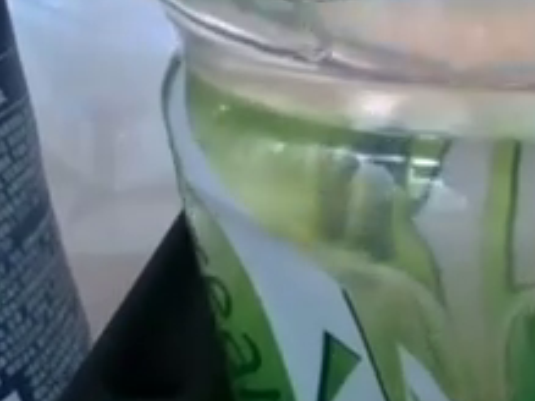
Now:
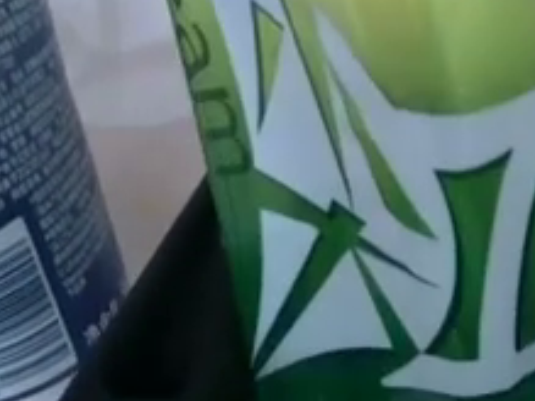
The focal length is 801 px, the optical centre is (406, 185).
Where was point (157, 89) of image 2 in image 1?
[152, 221]
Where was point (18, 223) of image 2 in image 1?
[12, 398]
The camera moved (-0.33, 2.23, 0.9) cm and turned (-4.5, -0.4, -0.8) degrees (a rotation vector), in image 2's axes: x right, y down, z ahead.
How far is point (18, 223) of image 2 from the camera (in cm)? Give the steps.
Same point in image 1: (12, 398)
Lens distortion: small
Corrected for the turn = (12, 398) rotated by (4.5, 0.4, 0.8) degrees = (23, 326)
Disparity in y = 326 - 223 = 103 px
Pixels from centre = 326 - 185 = 141 px
Depth = (focal length * move down - pixels from centre * move ahead) / disparity = (801 * 2.23 - 141 * 0.9) / 103 = (1786.23 - 126.9) / 103 = 1659.33 / 103 = 16.1 cm
